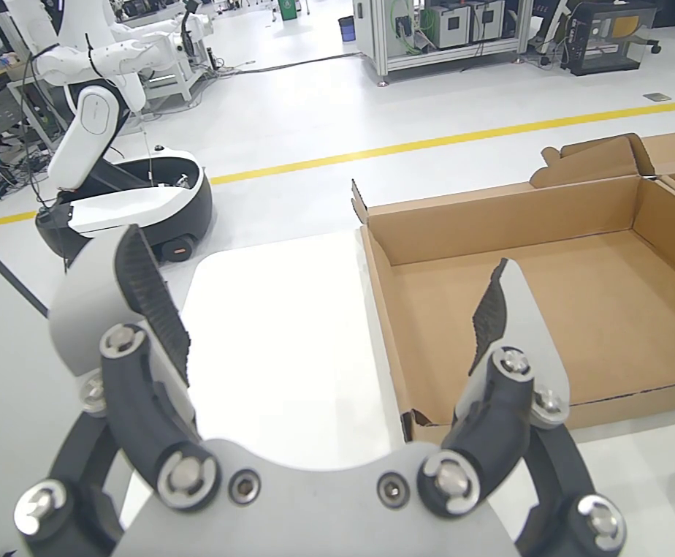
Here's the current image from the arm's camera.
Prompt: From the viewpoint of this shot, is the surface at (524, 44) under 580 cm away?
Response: Yes

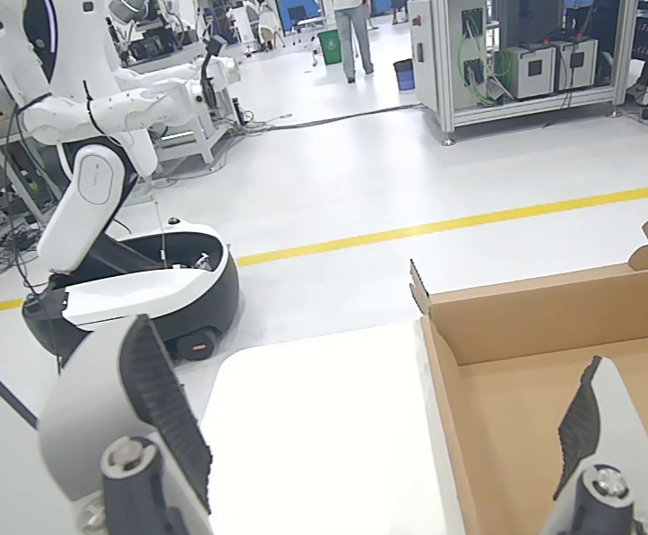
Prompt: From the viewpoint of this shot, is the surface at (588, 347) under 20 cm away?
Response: No

